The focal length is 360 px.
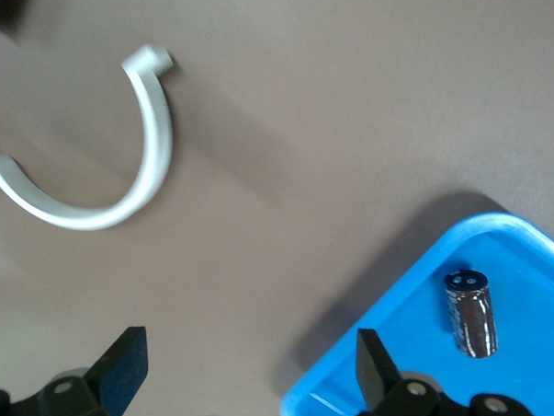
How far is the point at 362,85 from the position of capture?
0.248 m

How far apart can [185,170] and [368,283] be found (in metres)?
0.177

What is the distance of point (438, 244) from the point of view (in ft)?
0.797

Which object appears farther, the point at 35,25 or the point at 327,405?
the point at 327,405

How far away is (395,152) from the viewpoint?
0.259 m

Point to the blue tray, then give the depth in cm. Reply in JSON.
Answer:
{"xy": [409, 333], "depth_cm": 30.2}

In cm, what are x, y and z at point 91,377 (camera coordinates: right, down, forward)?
(-6.0, 5.5, 11.4)

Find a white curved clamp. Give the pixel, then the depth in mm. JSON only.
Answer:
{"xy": [148, 159], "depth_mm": 262}

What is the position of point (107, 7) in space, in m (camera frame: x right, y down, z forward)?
(-0.122, -0.145, 0.256)

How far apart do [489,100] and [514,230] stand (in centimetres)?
8.8

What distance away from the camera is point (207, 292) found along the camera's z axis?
0.321 meters

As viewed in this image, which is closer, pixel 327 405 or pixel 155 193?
pixel 155 193

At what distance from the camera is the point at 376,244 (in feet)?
0.929

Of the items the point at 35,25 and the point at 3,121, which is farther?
the point at 3,121

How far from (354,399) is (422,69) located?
0.292 metres

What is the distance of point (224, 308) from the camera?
32.4 cm

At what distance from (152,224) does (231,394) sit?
0.629 feet

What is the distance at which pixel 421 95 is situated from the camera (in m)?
0.244

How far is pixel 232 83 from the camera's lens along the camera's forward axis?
0.853 feet
